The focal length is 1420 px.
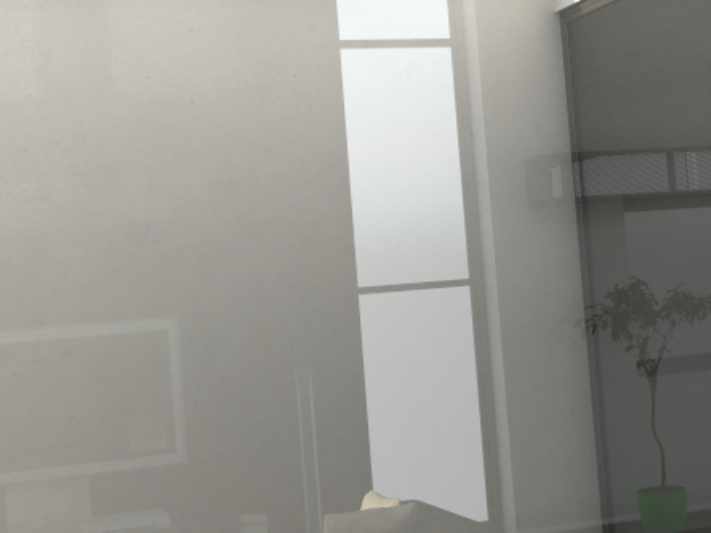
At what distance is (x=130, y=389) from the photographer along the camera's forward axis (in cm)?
371

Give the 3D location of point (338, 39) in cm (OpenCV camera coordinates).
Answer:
(-5, -63, 390)

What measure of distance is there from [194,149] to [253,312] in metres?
0.46

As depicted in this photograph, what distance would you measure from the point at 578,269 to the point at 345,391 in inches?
30.7

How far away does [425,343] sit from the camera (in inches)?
155

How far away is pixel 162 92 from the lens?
3.75 meters

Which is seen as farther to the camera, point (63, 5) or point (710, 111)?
point (710, 111)

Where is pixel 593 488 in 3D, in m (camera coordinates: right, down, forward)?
(0.68, 0.64, 4.08)

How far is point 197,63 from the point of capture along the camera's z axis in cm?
378

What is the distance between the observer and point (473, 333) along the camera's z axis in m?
3.99

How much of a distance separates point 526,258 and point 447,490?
2.26 feet

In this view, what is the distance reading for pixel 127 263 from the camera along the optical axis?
372 cm

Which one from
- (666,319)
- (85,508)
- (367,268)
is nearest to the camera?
(85,508)

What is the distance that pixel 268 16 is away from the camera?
12.6ft

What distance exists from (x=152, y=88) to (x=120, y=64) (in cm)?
10

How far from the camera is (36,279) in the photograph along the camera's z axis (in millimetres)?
3648

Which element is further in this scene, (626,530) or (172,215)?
(626,530)

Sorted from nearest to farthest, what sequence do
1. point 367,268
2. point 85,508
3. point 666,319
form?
point 85,508 < point 367,268 < point 666,319

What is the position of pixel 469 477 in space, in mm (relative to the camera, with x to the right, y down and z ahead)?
(320, 587, 3967)

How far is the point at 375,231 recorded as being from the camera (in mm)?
3912

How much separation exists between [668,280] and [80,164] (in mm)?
1729

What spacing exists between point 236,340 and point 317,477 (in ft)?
1.42
